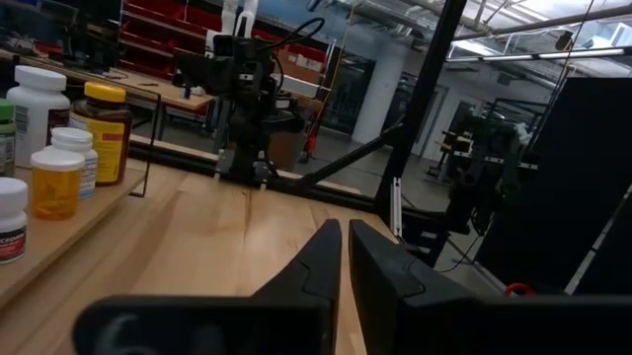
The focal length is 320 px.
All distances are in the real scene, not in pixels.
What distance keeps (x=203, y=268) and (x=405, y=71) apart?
17.333 ft

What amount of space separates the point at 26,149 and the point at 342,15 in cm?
494.2

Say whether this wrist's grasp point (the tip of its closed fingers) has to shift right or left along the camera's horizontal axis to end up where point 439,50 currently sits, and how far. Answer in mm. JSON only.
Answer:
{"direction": "right", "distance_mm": 264}

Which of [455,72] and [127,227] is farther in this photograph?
[455,72]

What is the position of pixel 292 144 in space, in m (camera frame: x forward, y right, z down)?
(2.777, -0.220, -0.313)

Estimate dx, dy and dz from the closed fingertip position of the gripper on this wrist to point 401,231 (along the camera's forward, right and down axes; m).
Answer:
(0.647, 0.187, 0.101)

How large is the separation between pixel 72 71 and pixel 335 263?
2440mm

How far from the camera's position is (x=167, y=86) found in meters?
2.382

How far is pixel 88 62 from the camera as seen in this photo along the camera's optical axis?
7.675ft

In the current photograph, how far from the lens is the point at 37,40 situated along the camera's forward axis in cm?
231.3

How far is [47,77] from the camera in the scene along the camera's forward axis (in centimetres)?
41.5

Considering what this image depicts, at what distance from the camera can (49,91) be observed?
42.4cm

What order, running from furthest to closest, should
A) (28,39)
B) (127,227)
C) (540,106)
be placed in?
(540,106)
(28,39)
(127,227)

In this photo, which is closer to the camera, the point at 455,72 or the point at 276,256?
the point at 276,256

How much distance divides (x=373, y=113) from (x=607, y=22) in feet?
10.296

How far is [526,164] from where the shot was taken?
0.720 m

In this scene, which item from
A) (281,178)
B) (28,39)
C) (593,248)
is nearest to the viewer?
(281,178)

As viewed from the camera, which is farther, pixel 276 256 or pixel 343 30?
pixel 343 30

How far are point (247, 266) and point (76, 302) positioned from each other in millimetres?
197

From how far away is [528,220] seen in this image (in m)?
2.294

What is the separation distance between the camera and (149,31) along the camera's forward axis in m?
3.399

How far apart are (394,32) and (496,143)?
4858 millimetres

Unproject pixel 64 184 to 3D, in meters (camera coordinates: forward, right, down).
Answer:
(0.339, -0.272, 0.005)

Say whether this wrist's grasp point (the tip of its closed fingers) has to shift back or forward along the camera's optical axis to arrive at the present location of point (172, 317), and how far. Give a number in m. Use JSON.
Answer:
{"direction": "back", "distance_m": 0.075}

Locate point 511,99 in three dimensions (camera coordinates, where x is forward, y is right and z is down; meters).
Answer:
(4.866, 2.960, -1.252)

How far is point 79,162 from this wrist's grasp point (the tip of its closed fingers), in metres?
0.363

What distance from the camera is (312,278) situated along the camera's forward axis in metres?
0.065
